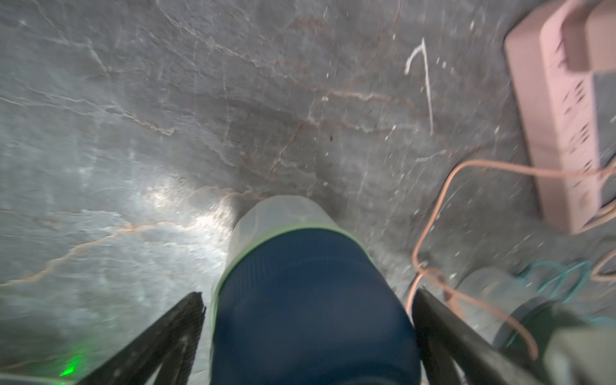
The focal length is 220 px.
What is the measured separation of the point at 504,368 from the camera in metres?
0.056

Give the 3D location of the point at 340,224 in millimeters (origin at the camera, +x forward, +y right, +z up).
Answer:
(186, 29, -32)

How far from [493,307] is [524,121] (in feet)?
0.574

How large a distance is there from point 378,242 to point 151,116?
19.9 cm

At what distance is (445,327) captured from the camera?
73mm

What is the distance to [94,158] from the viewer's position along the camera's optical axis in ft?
0.417

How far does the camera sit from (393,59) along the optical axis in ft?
0.524

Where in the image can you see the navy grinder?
(309, 300)

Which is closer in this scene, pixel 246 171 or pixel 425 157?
pixel 246 171

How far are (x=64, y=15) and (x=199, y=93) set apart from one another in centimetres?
6.7

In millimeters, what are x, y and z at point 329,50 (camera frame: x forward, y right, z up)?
(146, 15, 84)

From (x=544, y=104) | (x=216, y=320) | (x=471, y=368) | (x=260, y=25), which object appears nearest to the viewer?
(x=471, y=368)

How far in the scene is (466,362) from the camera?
0.063 meters

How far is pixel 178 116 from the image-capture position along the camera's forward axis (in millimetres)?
133

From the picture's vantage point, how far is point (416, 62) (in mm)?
165

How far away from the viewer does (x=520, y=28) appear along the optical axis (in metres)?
0.171

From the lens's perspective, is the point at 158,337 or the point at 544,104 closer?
the point at 158,337

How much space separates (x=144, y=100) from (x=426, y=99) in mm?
200
